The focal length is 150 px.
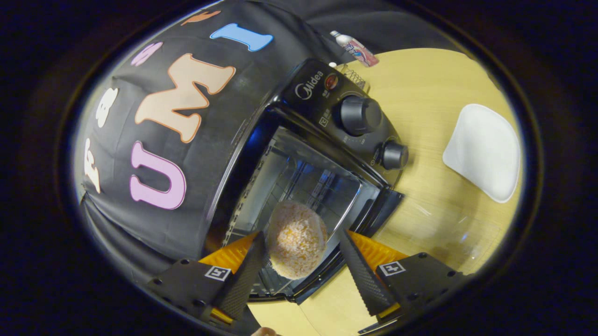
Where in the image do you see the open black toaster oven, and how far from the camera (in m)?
(327, 116), 0.095 m

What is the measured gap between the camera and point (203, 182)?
52.6 centimetres

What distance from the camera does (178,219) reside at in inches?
19.85

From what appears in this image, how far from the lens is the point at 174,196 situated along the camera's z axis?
47.4cm

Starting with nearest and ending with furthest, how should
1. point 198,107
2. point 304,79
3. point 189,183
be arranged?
point 304,79 < point 198,107 < point 189,183

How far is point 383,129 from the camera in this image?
0.128 meters

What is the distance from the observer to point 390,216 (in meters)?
0.175

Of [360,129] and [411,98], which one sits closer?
[360,129]

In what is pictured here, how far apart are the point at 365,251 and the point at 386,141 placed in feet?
0.390

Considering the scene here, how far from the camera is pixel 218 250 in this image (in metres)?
0.093

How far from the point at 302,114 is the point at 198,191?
24.66 inches

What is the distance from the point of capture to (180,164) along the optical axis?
1.496ft

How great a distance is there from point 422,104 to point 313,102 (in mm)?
253

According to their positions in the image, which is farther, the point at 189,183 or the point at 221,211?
the point at 189,183

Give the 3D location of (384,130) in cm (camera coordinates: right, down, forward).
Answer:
(7.9, -4.9, 12.8)

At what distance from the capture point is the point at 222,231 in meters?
0.095

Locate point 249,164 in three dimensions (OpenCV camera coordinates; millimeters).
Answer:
(-33, -6, 91)

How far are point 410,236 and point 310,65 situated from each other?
22.4 cm
